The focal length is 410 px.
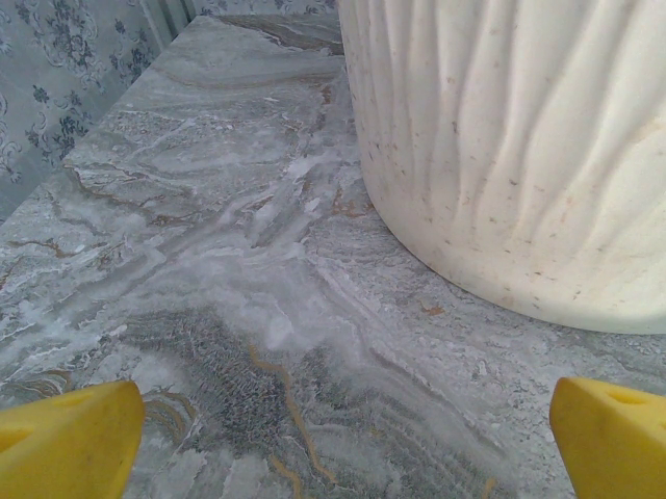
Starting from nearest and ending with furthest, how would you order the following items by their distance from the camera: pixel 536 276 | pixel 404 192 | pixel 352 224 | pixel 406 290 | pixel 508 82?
pixel 508 82
pixel 536 276
pixel 404 192
pixel 406 290
pixel 352 224

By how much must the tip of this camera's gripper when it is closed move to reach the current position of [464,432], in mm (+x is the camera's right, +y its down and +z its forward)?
(43, 29, 49)

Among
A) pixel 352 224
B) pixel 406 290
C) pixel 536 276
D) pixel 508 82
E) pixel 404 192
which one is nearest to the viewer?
pixel 508 82

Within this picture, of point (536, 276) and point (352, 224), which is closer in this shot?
point (536, 276)

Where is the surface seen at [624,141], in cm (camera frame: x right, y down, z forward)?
(6.3, -2.4, 8.9)

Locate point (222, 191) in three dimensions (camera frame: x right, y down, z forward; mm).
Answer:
(-66, -33, 232)

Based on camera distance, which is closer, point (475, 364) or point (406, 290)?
point (475, 364)

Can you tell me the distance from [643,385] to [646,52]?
4.88 inches

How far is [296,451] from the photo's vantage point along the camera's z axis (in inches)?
5.63

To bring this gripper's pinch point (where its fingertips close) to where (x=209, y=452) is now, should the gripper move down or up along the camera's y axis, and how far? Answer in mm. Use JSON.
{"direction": "down", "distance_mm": 38}

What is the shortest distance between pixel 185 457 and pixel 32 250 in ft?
0.498

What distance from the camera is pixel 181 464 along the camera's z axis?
0.144 m

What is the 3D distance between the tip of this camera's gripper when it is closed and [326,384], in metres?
0.067

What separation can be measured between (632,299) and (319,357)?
11.2 centimetres

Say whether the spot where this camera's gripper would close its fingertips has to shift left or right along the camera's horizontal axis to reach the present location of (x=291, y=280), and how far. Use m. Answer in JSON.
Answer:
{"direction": "left", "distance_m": 0.023}

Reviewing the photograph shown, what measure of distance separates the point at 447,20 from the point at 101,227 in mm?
208

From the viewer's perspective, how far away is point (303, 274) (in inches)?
7.50

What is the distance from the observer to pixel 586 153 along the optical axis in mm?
94

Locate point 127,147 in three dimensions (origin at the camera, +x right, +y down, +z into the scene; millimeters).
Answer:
(-140, -69, 270)

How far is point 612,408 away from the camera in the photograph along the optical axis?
2.86 inches

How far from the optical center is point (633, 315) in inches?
5.49

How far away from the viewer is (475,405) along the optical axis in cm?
14.7

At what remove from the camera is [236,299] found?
0.609ft

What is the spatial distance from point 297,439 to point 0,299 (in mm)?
166

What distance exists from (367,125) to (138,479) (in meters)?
0.154

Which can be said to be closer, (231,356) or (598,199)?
(598,199)

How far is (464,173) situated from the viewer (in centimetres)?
12.1
